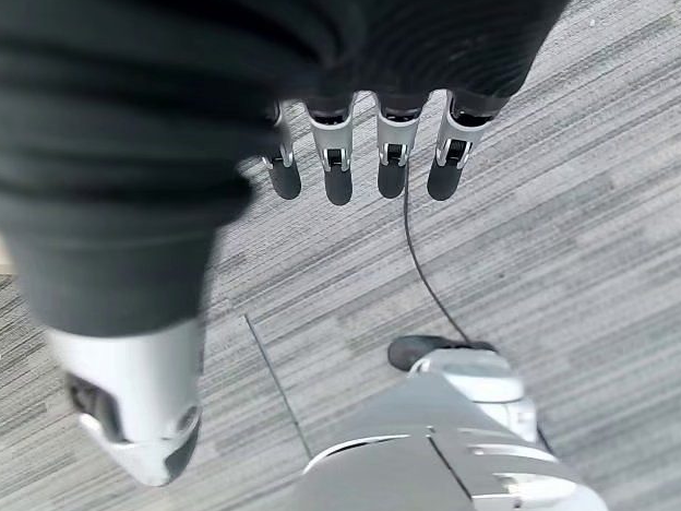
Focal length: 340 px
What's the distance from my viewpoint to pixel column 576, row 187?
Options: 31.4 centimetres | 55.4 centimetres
55.4 centimetres
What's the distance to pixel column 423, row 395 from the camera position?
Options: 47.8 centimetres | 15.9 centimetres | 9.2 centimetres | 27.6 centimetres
27.6 centimetres
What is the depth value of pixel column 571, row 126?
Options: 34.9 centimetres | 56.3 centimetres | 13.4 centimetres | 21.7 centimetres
56.3 centimetres
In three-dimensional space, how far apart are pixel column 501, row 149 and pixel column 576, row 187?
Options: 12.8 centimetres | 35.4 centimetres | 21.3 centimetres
12.8 centimetres
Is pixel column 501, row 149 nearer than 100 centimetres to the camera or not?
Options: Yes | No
Yes
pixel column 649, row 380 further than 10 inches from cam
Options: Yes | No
Yes
